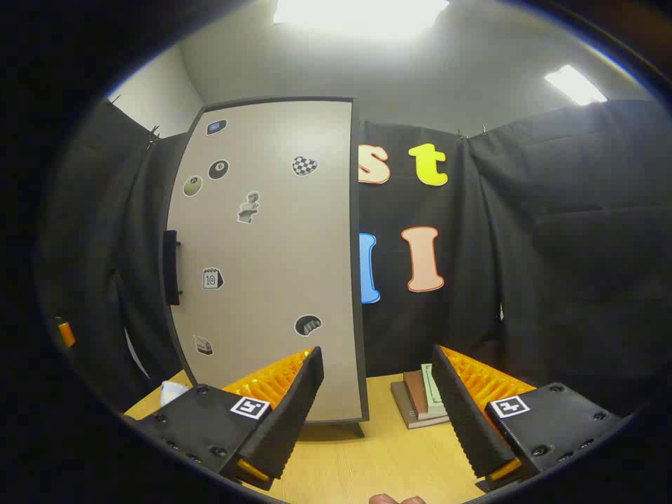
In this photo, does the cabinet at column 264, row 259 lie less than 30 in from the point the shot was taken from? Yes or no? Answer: Yes.
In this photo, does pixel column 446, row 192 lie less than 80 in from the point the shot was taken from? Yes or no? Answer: Yes.
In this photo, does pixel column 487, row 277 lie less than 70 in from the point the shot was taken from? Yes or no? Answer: Yes.
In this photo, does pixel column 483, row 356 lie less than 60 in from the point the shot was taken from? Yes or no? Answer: Yes.
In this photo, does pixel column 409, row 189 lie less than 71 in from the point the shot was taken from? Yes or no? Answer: Yes.
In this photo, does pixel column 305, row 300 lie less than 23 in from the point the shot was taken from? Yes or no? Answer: Yes.
